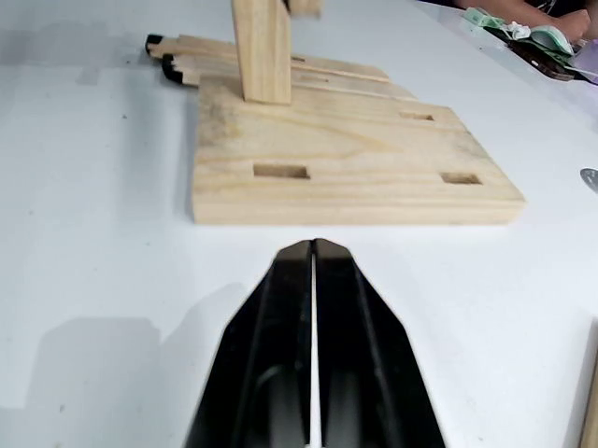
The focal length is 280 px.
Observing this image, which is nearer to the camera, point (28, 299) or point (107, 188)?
point (28, 299)

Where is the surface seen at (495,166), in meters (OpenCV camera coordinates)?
(0.163, -0.061, 0.242)

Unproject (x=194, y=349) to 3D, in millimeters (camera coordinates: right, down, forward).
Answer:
(-50, 51, 129)

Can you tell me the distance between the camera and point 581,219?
260 millimetres

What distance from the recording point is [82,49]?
258mm

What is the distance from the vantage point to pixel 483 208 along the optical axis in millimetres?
213

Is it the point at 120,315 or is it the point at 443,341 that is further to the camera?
the point at 443,341

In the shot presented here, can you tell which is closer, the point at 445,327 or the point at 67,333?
the point at 67,333

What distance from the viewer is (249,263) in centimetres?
16.1

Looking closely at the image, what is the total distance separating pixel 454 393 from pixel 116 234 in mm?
195

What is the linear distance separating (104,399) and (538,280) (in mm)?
262

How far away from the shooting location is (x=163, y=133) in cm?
21.2

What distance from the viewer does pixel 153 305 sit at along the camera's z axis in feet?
0.448

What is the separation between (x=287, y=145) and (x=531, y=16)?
98.3 cm

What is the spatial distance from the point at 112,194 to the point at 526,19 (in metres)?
1.075

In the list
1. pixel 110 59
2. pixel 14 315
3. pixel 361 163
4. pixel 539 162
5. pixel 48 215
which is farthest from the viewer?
pixel 539 162

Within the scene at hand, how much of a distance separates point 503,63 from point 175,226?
65.8cm

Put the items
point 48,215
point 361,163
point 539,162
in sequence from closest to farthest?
1. point 48,215
2. point 361,163
3. point 539,162

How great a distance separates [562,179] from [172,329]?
0.386 metres

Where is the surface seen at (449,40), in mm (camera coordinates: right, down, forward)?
(274, -373, 535)

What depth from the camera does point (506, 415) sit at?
0.140 metres

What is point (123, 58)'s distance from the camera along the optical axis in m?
0.264

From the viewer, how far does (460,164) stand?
0.232 metres
